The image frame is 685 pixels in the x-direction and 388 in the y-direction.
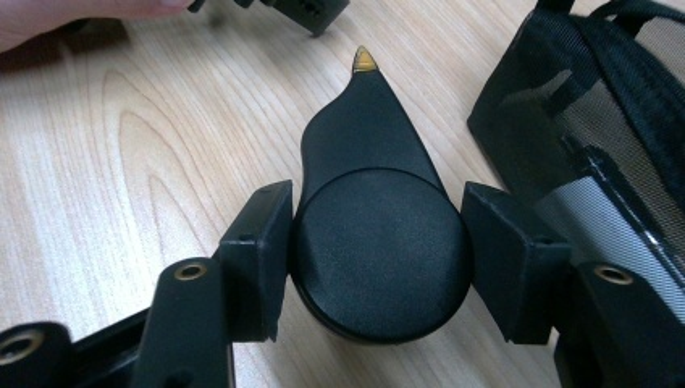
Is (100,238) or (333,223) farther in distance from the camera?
(100,238)

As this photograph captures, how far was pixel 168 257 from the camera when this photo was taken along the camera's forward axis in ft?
0.448

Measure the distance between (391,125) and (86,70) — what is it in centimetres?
15.9

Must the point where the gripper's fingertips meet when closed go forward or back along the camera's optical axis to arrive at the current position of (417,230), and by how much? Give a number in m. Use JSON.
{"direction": "back", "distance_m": 0.022}

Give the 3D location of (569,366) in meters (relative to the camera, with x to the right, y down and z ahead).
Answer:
(0.043, 0.032, 0.065)

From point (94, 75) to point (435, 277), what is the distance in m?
0.187

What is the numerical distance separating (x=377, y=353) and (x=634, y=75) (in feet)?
0.382

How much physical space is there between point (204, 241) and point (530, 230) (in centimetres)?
11.6

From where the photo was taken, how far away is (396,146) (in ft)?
0.363

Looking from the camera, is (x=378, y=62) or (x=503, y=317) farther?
(x=378, y=62)

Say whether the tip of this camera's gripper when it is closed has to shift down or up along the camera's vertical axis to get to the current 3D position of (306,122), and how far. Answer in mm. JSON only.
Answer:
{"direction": "up", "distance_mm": 41}

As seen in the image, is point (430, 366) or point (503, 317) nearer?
point (503, 317)

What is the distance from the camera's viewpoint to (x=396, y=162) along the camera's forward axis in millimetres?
105

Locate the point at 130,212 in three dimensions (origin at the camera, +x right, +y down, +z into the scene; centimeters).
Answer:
(-8.7, 0.8, 14.3)

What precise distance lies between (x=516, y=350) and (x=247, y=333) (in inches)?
4.18

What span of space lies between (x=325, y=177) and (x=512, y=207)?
50 millimetres

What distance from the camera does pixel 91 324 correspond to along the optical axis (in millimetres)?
125

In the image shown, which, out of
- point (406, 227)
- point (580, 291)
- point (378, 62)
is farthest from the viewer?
point (378, 62)

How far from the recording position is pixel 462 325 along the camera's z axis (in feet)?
0.437

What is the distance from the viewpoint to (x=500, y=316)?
0.080 meters

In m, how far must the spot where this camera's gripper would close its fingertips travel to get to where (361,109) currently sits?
0.039

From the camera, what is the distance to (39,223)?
0.455 feet

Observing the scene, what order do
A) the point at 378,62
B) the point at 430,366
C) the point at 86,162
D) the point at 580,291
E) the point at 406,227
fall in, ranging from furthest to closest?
the point at 378,62 → the point at 86,162 → the point at 430,366 → the point at 406,227 → the point at 580,291

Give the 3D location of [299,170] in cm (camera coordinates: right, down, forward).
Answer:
(-1.9, -1.0, 15.7)

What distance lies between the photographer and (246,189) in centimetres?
15.1

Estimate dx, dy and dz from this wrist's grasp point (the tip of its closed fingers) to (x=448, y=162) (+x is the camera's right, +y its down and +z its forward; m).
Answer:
(0.041, -0.021, 0.052)

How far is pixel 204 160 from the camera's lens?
15.6 centimetres
